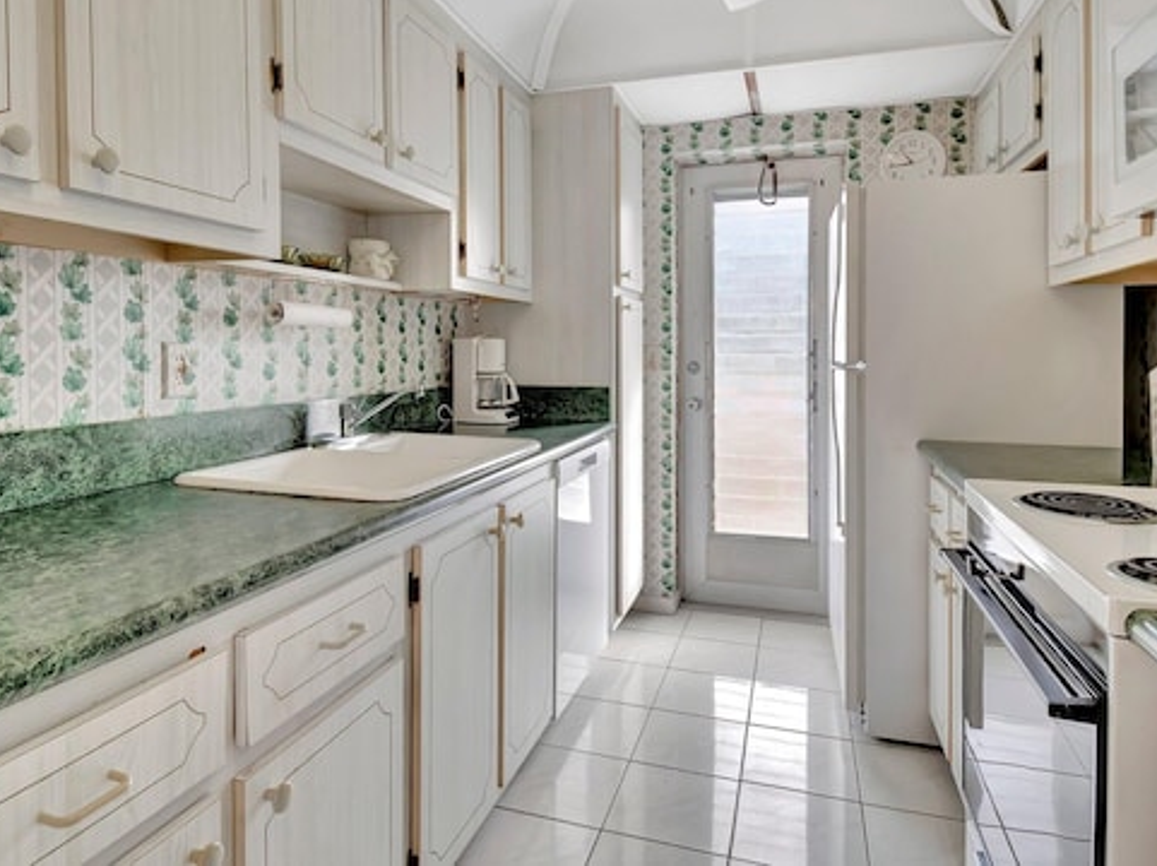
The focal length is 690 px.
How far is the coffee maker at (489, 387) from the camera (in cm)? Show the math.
Edges: (483, 336), (483, 427)
Actual size ≈ 35.1 cm
Apparent size = 427 − 336 = 91 px
Distance from the camera = focal length × actual size ÷ apparent size = 690 × 35.1 ÷ 91 = 266.1 cm
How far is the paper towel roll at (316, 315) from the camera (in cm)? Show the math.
Edges: (268, 313), (354, 318)
Actual size ≈ 22.2 cm
Apparent size = √((354 − 268)² + (318 − 313)²) = 86 px
Distance from the camera = focal length × actual size ÷ apparent size = 690 × 22.2 ÷ 86 = 178.1 cm
